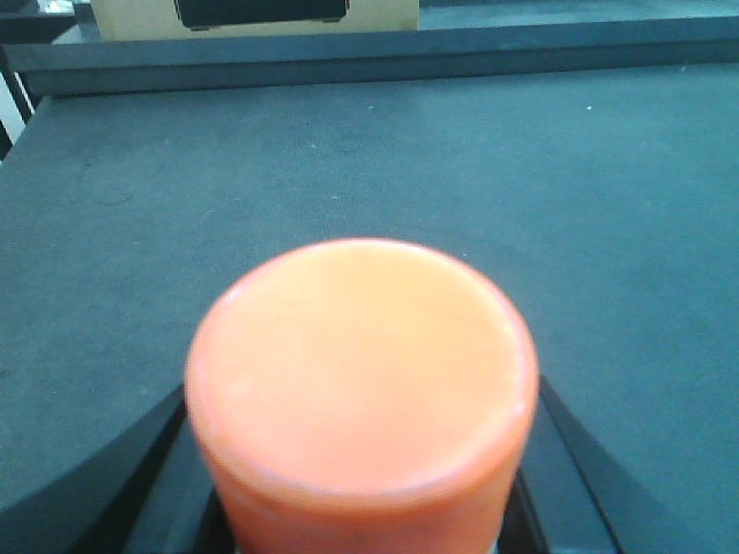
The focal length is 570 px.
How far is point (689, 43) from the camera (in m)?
0.88
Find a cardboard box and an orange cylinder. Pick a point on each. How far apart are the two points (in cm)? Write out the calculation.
Cardboard box: pixel (124, 20), depth ≈ 78.0 cm
Orange cylinder: pixel (363, 377), depth ≈ 8.0 cm
Offset in the image plane ≈ 46.2 cm
Depth offset = 78.0 − 8.0 = 70.0 cm
Straight-line distance = √(offset in the image plane² + depth offset²) = √(46.2² + 70.0²) = 83.9 cm
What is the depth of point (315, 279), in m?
0.10
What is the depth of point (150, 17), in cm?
78.3
